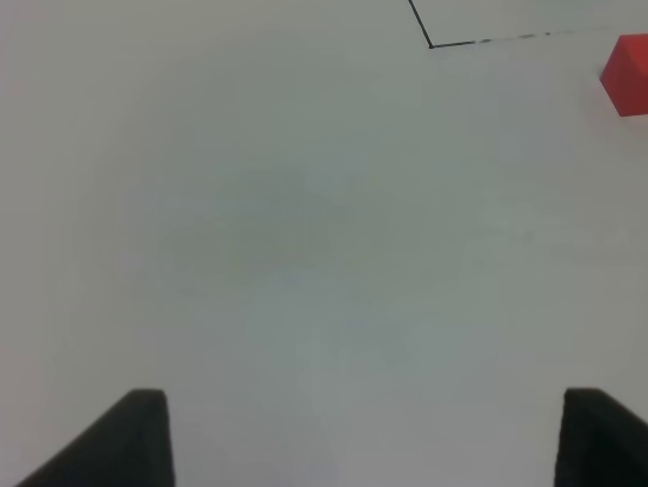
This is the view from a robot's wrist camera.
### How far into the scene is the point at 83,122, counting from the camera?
47.2 cm.

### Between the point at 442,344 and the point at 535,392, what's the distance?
5.2 cm.

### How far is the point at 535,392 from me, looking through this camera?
36.7 cm.

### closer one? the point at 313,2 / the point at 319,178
The point at 319,178.

